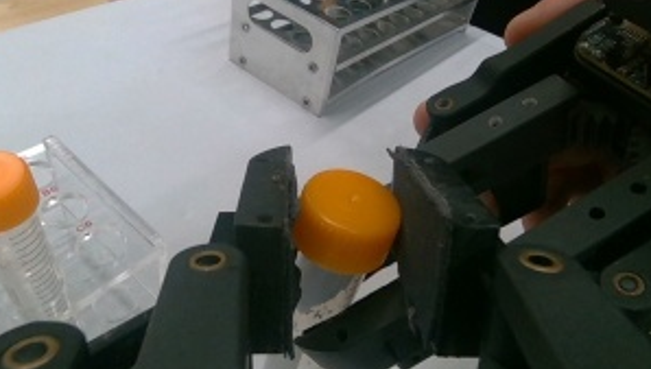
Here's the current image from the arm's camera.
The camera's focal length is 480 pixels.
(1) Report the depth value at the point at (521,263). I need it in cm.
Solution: The camera is 7 cm from the point at (521,263).
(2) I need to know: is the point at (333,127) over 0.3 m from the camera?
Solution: Yep
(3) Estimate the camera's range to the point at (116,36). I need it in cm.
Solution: Somewhere near 39 cm.
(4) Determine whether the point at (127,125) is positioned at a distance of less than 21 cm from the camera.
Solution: Nope
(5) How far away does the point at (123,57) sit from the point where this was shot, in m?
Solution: The point at (123,57) sits about 0.37 m away.
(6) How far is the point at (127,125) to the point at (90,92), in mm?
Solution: About 48 mm apart.
